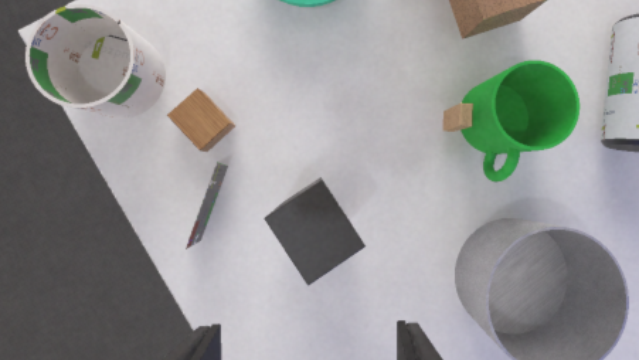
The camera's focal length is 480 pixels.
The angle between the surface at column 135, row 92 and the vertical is 0 degrees.
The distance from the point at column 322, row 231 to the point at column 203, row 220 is 17.3 cm.
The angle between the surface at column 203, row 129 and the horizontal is 0 degrees.
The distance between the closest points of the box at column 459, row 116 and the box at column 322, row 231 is 12.4 cm.
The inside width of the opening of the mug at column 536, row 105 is 6.7 cm.
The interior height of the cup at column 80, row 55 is 7.1 cm.
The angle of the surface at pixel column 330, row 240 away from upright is 90 degrees.
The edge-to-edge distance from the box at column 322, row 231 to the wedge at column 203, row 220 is 6.0 cm.
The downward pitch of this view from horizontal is 89 degrees.
